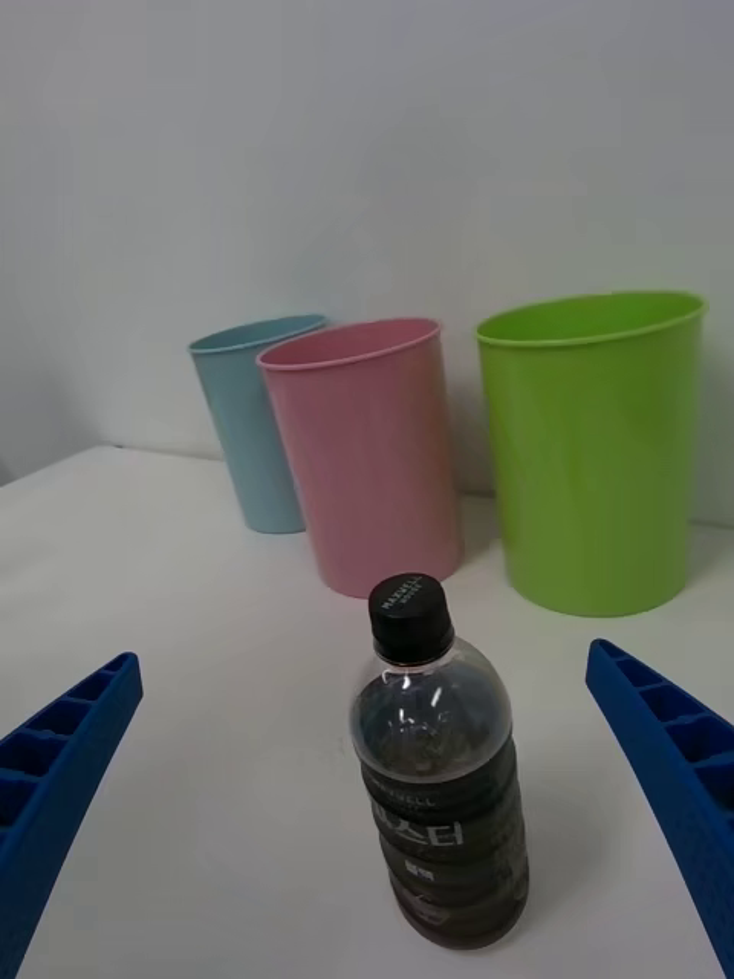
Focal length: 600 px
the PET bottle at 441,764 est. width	6.4 centimeters
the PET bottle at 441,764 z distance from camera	22.6 centimeters
